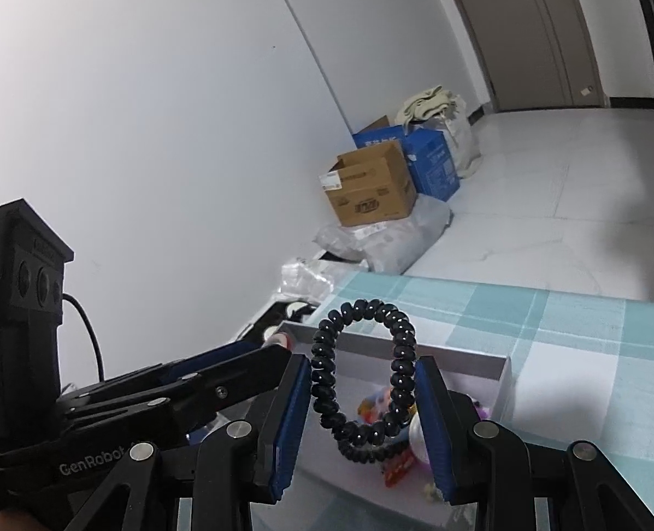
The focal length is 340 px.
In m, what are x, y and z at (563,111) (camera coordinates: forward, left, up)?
(1.603, -1.476, 1.021)

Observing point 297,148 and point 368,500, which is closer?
point 368,500

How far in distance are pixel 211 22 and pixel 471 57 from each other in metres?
1.821

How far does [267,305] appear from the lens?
3.699 feet

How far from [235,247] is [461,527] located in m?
0.998

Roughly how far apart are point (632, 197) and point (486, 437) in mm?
1256

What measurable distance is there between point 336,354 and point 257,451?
0.190 meters

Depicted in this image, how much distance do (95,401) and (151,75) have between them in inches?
38.12

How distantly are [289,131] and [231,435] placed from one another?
115.1 centimetres

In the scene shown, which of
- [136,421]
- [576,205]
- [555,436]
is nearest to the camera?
[136,421]

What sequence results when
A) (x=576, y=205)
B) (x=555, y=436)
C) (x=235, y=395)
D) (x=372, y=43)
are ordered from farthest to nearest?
(x=372, y=43) → (x=576, y=205) → (x=555, y=436) → (x=235, y=395)

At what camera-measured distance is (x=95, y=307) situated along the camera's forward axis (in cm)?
75.7

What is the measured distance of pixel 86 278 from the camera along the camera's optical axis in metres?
0.735

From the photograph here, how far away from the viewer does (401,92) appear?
147.8 cm

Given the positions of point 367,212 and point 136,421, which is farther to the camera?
point 367,212

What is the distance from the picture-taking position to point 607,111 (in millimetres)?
1365

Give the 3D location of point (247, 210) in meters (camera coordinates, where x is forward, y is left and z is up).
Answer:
(1.043, 0.255, 0.173)

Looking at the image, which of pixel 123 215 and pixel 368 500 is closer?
pixel 368 500

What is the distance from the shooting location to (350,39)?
4.022ft

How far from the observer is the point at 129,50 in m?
0.695

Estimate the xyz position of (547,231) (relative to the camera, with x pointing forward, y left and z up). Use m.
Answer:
(0.888, -0.685, 0.115)

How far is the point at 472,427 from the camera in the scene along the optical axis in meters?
0.072

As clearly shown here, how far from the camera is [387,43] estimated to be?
4.511 ft
